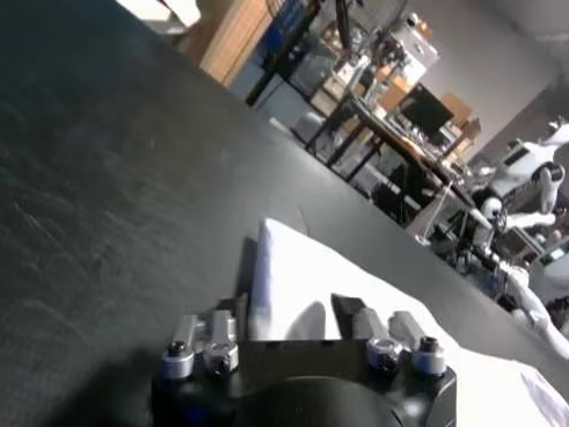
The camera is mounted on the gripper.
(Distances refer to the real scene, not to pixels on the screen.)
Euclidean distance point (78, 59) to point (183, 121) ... 10.3 centimeters.
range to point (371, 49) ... 395.9 centimeters.
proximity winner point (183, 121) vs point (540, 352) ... Point (183, 121).
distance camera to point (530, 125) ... 668.0 centimeters.
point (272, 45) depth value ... 631.9 centimeters.
